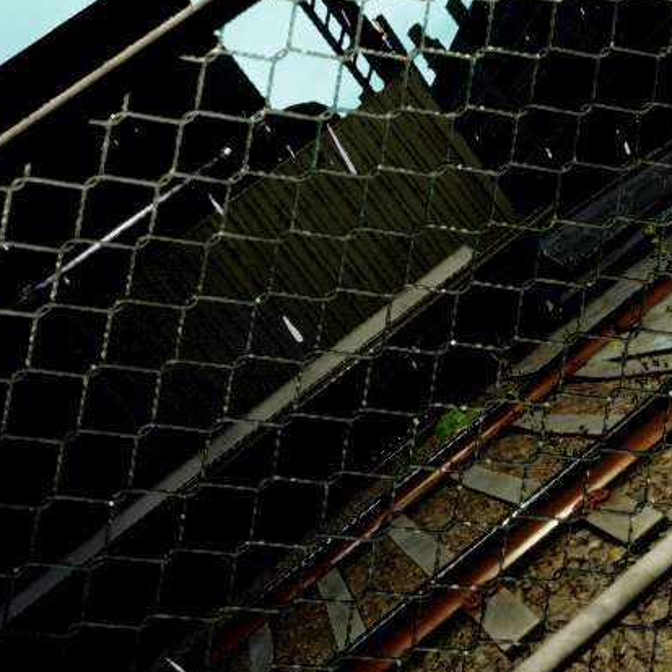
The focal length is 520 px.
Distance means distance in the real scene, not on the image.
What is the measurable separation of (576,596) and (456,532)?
143 cm

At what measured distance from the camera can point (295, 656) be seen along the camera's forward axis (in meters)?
3.64

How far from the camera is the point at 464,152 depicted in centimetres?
777

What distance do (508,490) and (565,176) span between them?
38.0 metres

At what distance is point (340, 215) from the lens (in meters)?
7.44

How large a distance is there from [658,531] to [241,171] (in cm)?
259

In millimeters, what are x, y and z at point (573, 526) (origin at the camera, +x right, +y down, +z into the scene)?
(1322, 1069, 2827)

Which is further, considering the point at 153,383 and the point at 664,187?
the point at 664,187

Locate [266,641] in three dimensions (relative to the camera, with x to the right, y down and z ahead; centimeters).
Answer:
(-58, 257, 402)

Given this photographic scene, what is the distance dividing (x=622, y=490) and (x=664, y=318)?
2.67m

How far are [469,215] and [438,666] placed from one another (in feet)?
20.9

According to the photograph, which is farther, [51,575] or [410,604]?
[51,575]

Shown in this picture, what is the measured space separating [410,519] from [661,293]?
3.36 m

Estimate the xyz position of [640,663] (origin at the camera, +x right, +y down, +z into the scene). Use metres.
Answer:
(1.17, 1.26, 1.89)

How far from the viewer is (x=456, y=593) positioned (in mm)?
2682

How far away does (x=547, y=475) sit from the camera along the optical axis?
12.1 ft

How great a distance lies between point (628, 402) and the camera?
3900 millimetres

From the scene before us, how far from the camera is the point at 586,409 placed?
4301 mm

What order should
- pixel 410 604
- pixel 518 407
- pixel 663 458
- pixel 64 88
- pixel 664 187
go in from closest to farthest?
pixel 410 604, pixel 663 458, pixel 518 407, pixel 64 88, pixel 664 187

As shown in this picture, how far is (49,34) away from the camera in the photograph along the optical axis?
1201 cm

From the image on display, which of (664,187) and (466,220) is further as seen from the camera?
(664,187)

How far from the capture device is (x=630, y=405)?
3.81m

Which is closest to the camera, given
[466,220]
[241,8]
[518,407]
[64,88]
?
[241,8]
